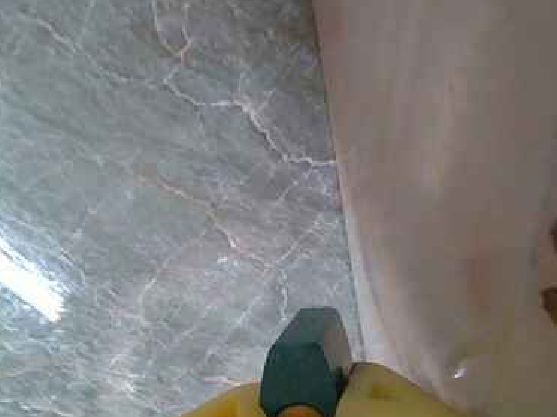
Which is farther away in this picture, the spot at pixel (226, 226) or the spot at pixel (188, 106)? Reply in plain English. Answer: The spot at pixel (226, 226) is farther.
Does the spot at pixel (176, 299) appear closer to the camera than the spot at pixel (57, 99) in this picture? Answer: No
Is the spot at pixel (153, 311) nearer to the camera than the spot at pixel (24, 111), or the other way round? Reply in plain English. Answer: That would be the spot at pixel (24, 111).
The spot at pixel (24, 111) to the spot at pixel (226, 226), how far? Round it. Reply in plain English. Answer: Looks like 5 centimetres.
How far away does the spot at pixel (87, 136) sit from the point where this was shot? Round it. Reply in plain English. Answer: It's about 11 centimetres away.
